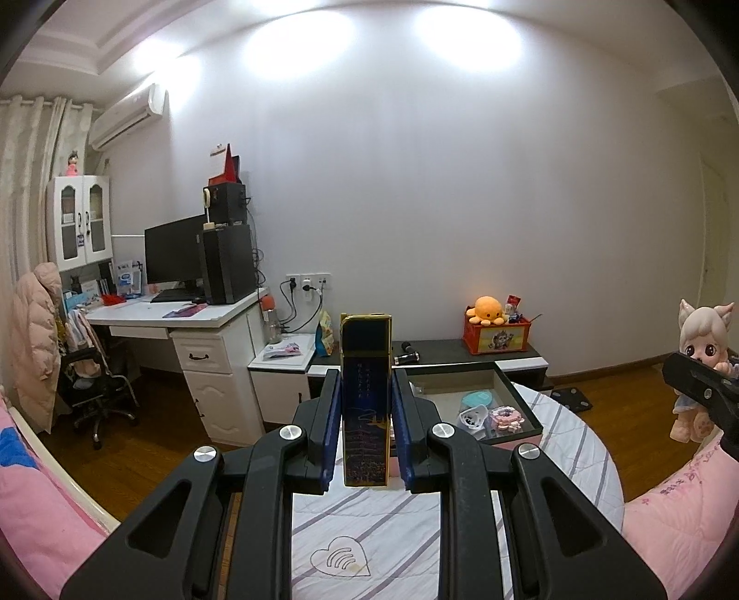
For this image, determine the depth of the surface at column 235, row 140.
(A) 1.33 m (B) 0.78 m (C) 0.46 m (D) 2.26 m
(A) 1.33 m
how far away is the surface at column 592, row 339 from the surface at column 336, row 343
(A) 1.17 m (B) 0.79 m (C) 0.54 m (D) 1.72 m
(D) 1.72 m
So how far away from us is the surface at column 592, row 339 in this picture?
(A) 1.47 m (B) 4.40 m (C) 2.12 m (D) 3.05 m
(A) 1.47 m
